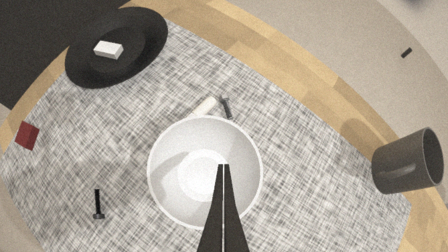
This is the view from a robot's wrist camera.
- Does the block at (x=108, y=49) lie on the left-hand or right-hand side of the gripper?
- Left, I think.
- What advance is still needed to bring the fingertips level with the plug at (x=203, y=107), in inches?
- 3.1 in more.
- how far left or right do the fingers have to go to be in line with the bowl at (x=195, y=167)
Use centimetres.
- It's 3.2 cm to the left.
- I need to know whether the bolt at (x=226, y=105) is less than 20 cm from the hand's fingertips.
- yes
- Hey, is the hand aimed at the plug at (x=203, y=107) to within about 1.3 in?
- no
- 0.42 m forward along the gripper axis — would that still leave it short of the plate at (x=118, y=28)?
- no
